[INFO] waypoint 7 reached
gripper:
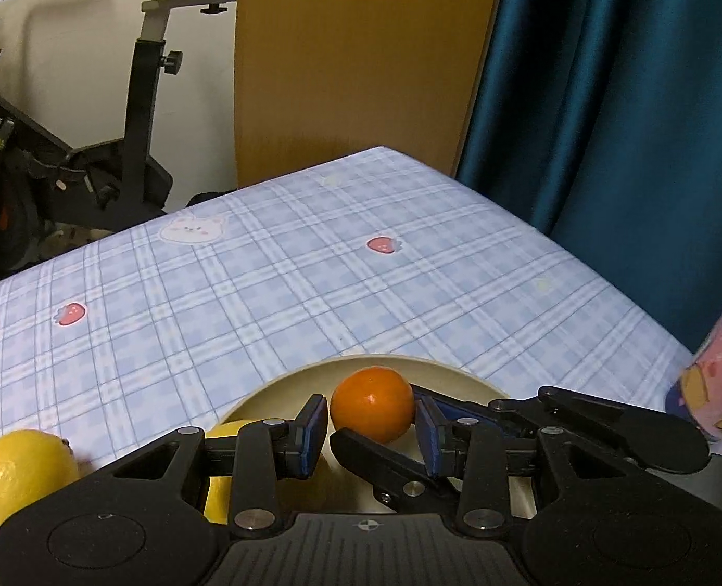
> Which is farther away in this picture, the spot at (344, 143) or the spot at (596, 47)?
spot at (344, 143)
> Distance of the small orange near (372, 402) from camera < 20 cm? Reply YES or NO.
YES
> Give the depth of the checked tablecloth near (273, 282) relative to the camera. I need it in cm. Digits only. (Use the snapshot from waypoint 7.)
28.5
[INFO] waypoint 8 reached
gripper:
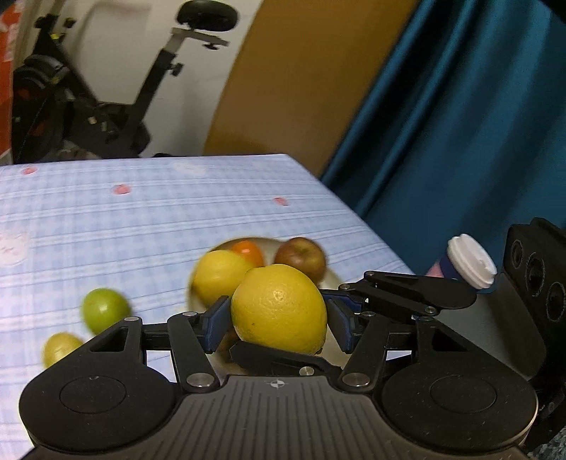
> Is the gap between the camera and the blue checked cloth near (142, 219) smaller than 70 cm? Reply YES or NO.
YES
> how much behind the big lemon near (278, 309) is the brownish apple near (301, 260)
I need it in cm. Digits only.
14.8
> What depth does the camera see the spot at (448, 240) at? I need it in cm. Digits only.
44.6
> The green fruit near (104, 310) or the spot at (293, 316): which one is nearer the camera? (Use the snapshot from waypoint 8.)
spot at (293, 316)
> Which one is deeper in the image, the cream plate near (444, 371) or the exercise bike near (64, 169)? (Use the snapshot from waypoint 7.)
exercise bike
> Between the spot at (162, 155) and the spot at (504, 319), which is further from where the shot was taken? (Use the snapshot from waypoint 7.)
spot at (162, 155)
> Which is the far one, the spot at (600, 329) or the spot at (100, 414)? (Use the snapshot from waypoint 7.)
spot at (600, 329)
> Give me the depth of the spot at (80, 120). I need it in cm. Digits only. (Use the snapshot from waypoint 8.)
73.0
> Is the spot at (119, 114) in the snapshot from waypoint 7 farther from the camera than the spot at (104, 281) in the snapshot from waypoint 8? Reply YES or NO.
YES
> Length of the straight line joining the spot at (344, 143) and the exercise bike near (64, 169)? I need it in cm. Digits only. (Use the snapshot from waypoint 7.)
52.3
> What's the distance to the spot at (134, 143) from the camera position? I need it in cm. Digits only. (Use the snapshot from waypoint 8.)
87.1
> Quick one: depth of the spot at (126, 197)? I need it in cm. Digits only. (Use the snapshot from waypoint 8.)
30.9
